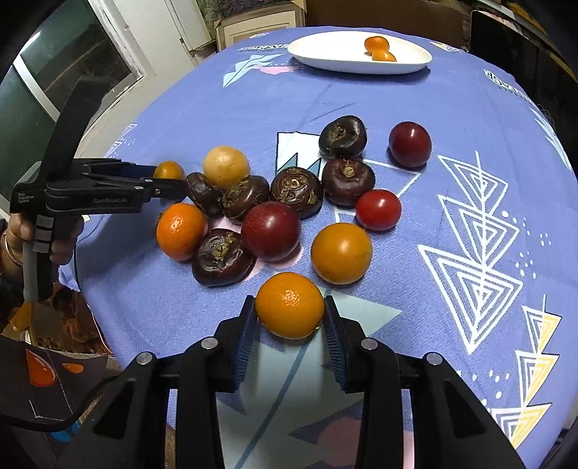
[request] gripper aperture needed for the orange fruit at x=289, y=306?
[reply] roughly 1.3 inches
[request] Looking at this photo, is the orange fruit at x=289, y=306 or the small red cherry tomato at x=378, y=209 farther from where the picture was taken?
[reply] the small red cherry tomato
